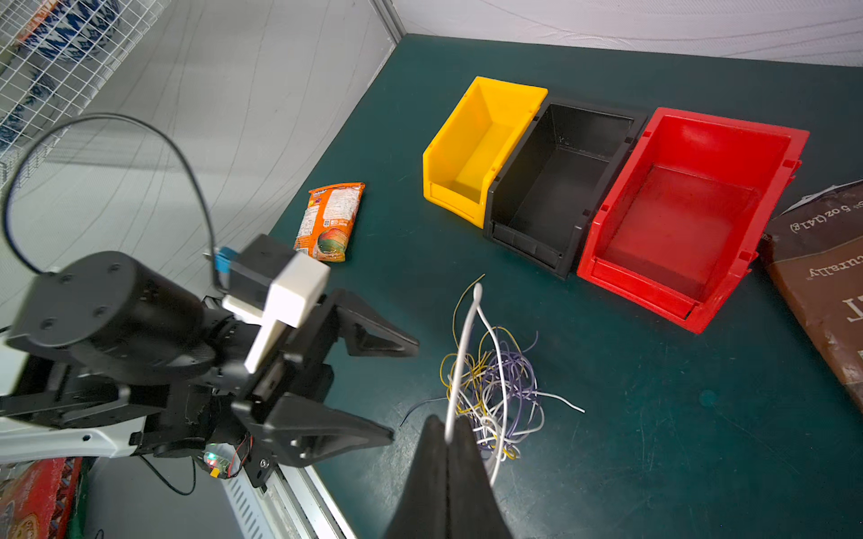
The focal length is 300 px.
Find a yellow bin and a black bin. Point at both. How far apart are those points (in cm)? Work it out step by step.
Yellow bin: pixel (469, 150), depth ≈ 48.8 cm
Black bin: pixel (549, 187), depth ≈ 42.9 cm
Offset in the image plane ≈ 12.9 cm
Depth offset = 48.8 - 42.9 = 5.9 cm
Total distance = √(offset in the image plane² + depth offset²) = √(12.9² + 5.9²) = 14.2 cm
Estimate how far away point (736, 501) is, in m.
0.256
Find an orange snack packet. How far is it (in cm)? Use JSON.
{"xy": [334, 201], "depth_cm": 57.6}
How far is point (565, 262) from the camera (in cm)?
34.2
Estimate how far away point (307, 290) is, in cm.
18.0
